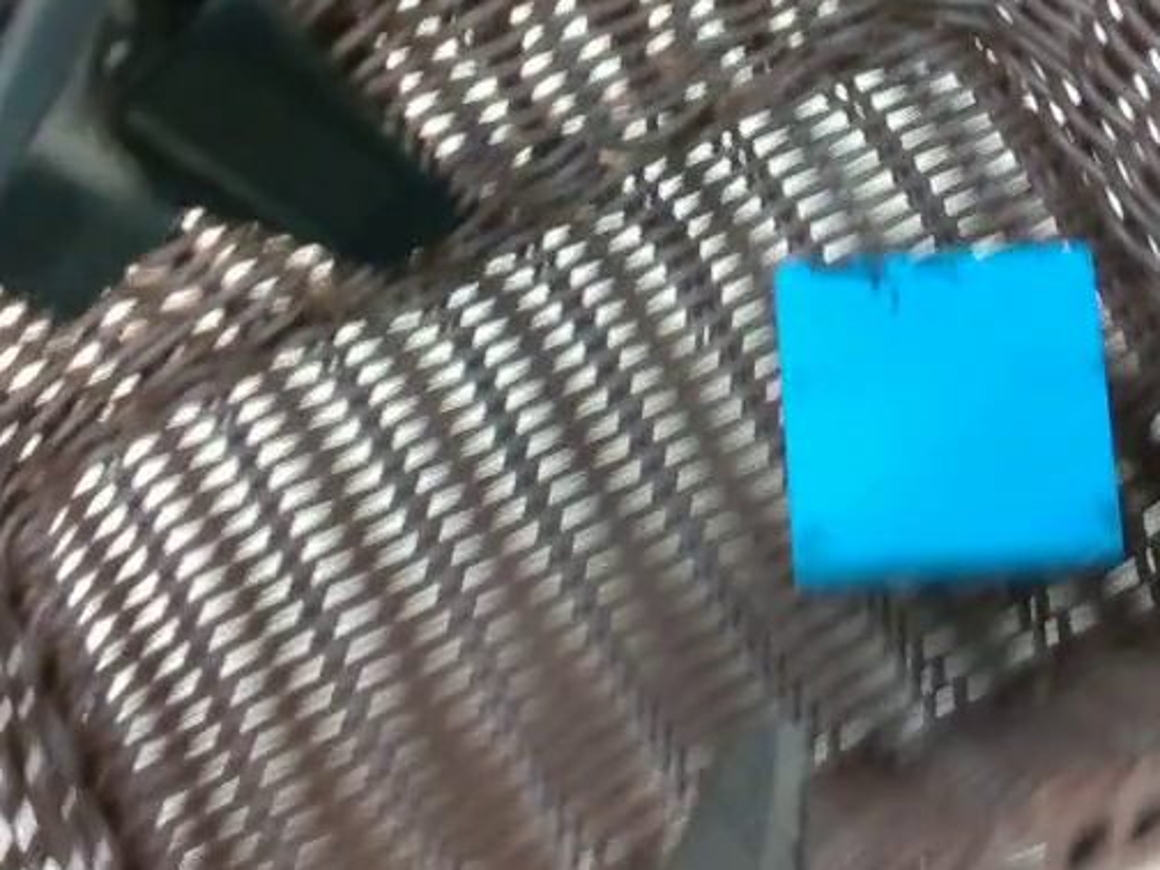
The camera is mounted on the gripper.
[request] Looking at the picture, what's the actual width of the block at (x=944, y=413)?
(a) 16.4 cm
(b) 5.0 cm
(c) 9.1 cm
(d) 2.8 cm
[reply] b
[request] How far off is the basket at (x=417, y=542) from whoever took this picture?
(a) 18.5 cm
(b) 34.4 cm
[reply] b
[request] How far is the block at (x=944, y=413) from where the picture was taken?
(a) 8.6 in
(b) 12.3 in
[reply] a
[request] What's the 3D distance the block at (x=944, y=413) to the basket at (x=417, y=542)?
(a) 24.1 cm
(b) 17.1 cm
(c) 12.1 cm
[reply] b
